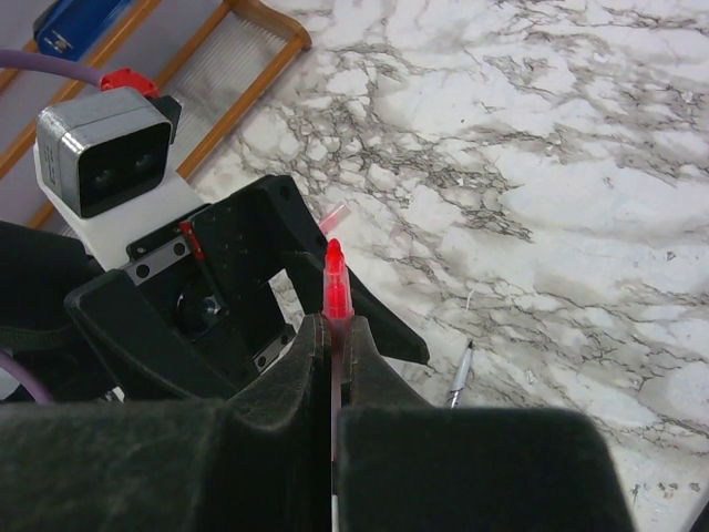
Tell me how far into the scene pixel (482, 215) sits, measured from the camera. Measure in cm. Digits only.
40.7
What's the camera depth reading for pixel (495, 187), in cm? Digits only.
41.2
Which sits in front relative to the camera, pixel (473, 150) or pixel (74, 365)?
pixel (74, 365)
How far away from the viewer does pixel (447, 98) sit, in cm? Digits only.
46.6
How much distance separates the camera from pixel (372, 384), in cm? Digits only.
8.7
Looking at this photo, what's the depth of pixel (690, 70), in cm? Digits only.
38.4
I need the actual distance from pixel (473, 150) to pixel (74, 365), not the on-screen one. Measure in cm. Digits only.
37.9
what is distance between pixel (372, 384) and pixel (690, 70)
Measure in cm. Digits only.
46.5
